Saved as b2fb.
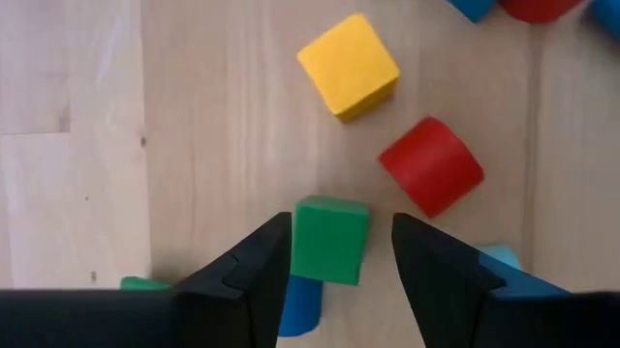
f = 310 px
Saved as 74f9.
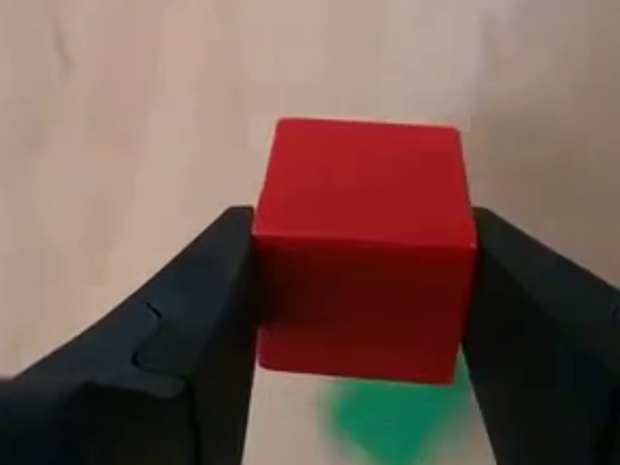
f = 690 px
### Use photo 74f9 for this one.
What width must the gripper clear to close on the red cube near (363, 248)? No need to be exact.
3 cm

